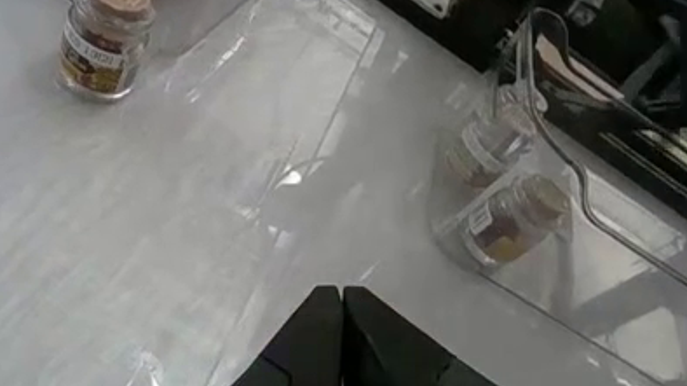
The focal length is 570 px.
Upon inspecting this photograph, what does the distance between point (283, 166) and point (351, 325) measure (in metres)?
0.26

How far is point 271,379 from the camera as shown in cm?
6.6

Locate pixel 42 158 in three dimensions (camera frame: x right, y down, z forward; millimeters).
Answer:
(-145, -17, 260)

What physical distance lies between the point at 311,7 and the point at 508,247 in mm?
251

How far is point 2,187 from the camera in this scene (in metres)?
0.24

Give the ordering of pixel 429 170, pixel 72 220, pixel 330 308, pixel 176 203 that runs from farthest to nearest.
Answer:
pixel 429 170 → pixel 176 203 → pixel 72 220 → pixel 330 308

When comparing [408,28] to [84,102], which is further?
[408,28]

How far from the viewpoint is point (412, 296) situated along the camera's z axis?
335 mm

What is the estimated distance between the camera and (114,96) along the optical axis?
302 mm

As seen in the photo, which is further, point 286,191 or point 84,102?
point 286,191

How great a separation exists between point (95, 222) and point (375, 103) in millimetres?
243

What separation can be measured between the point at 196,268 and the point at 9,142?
107 millimetres

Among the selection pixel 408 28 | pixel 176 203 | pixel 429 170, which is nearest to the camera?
pixel 176 203

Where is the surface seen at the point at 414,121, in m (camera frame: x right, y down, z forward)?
(0.054, -0.055, 0.449)

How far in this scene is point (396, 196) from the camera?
0.38 metres

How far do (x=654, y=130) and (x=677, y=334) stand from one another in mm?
216

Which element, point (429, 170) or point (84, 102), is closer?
point (84, 102)

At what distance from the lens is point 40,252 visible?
0.23 meters

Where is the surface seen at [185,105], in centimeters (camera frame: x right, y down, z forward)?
(-9.4, -5.2, 33.1)

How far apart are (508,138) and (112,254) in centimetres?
24.6

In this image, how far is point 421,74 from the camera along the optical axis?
50.2 centimetres

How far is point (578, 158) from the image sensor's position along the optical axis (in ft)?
1.83

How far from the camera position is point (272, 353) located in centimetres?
7.4
